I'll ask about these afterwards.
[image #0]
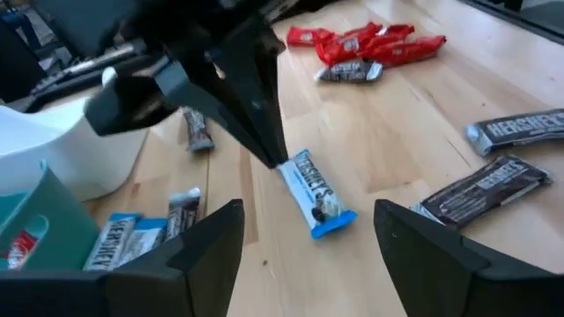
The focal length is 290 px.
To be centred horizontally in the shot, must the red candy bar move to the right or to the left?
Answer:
left
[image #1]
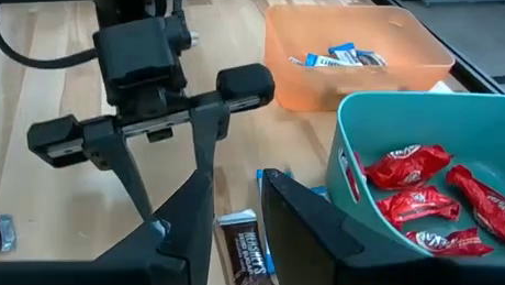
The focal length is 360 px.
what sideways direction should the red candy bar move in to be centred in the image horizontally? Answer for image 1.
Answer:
left
